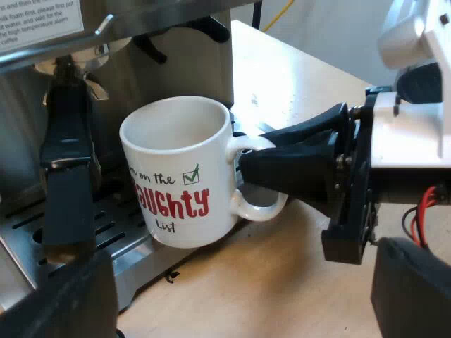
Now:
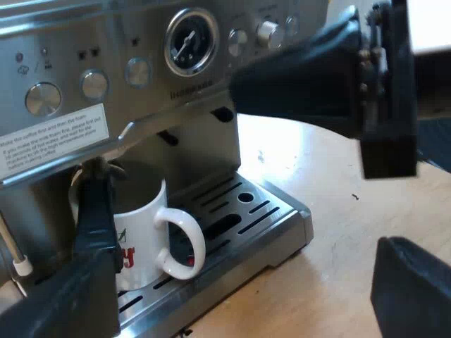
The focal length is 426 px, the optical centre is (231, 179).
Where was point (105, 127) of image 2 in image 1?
[79, 16]
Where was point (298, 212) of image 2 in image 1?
hidden
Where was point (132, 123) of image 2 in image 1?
[112, 16]
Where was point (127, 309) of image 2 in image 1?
[109, 246]
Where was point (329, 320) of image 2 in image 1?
[325, 264]
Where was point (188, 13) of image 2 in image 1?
out of view
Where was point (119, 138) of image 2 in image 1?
[96, 33]
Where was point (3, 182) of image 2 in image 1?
out of view
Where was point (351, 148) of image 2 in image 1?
[349, 94]
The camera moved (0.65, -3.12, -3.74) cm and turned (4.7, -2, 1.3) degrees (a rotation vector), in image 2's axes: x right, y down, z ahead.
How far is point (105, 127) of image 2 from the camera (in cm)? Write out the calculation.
Match in image 1: (79, 16)
Lens distortion: small
Without the rotation = (79, 16) rotated by (-4.7, 2, -1.3) degrees = (96, 60)
Parallax in y = 60 - 127 = -67 px
Pixels from centre = 60 - 179 = -119 px
Depth = (focal length × move down - pixels from centre × move ahead) / parallax = (426 × (-3.12) - (-119) × (-3.74)) / (-67) = (-1329.12 - 445.06) / (-67) = -1774.18 / (-67) = 26.5 cm
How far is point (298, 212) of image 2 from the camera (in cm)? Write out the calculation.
Match in image 1: hidden, so can't triangulate
Depth ≈ 49.0 cm
